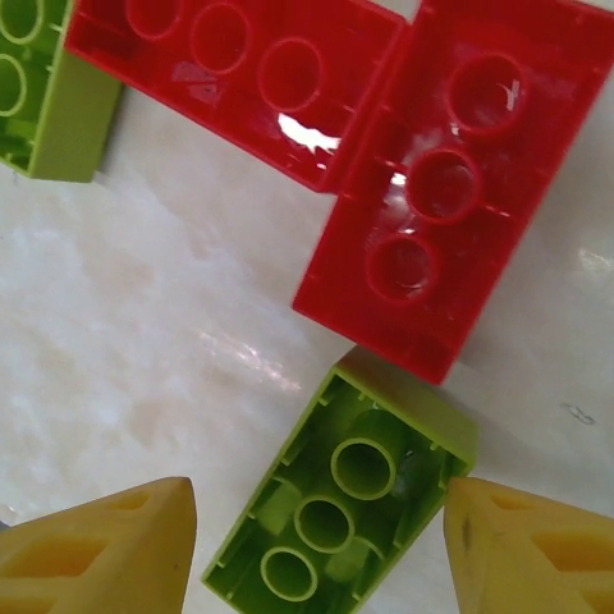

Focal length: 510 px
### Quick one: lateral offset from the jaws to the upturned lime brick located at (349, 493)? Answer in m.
Right: 0.006 metres

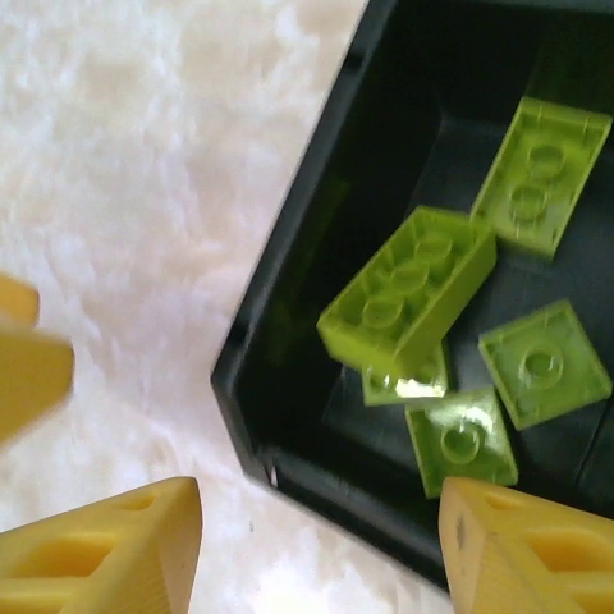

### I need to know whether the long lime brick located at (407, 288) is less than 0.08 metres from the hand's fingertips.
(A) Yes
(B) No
B

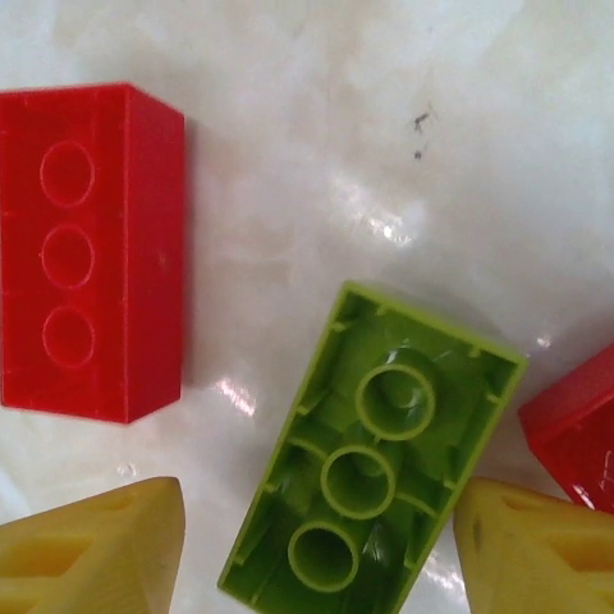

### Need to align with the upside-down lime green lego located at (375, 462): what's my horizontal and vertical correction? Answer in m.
Right: 0.010 metres; up: 0.009 metres

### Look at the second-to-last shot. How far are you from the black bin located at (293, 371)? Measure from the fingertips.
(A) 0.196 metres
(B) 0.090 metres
B

